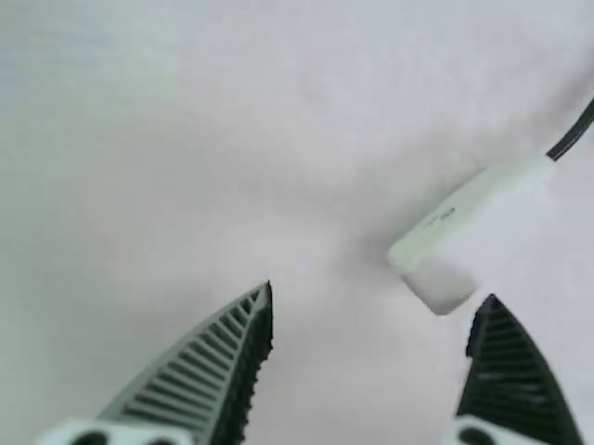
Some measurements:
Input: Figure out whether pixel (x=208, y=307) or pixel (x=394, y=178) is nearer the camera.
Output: It looks like pixel (x=394, y=178) is nearer.
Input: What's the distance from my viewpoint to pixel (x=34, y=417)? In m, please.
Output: Its depth is about 0.19 m.
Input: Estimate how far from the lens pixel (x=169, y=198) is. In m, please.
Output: Looks like 0.14 m.
